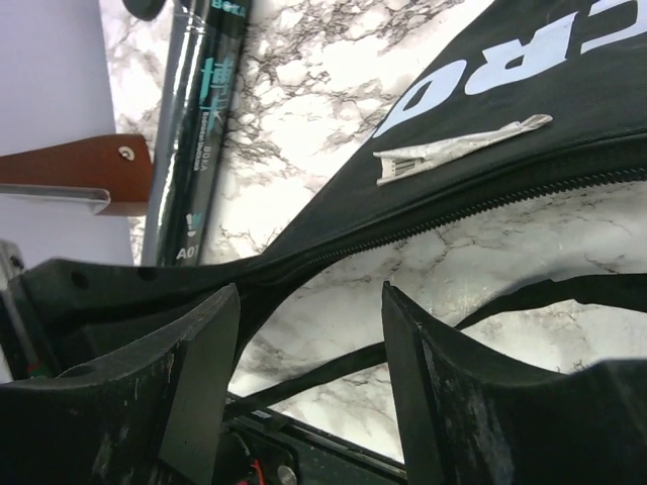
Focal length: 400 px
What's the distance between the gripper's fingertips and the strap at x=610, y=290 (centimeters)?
20.4
